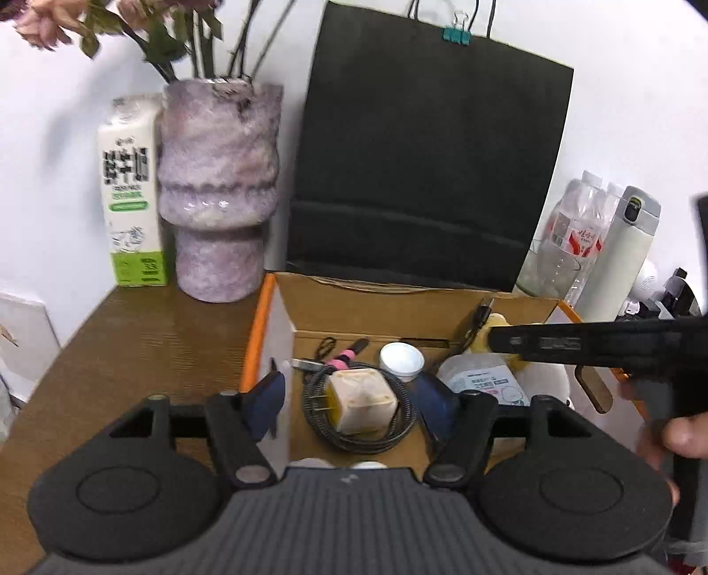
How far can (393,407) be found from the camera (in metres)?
0.23

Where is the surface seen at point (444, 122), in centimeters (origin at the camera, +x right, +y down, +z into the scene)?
(8.4, -15.7, 26.2)

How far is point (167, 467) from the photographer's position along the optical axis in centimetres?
5.4

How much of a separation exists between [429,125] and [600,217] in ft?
1.00

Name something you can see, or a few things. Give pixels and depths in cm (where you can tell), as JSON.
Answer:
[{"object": "orange-edged cardboard box", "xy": [283, 327]}, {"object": "milk carton", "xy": [131, 190], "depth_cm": 28.6}, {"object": "black paper bag", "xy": [425, 167], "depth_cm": 28.4}, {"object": "coiled dark cable", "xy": [401, 432]}, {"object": "tissue pack", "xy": [486, 383], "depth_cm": 24.1}, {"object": "pink-banded cable", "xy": [341, 358]}]

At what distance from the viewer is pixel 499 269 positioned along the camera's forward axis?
331mm

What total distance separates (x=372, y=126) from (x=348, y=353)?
0.655 feet

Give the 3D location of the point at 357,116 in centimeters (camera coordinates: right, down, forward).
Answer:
(0.4, -15.6, 25.9)

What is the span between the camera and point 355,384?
0.769ft

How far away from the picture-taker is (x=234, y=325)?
0.32 metres

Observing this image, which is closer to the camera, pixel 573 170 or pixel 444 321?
pixel 444 321

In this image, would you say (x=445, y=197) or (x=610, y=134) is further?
(x=610, y=134)

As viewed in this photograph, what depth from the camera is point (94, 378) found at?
0.23m

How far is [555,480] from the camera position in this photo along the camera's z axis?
0.05 meters

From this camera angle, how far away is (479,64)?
0.23 meters

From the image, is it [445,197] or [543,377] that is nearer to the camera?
[543,377]

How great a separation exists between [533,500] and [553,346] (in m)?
0.20

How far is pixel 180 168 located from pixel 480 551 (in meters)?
0.32
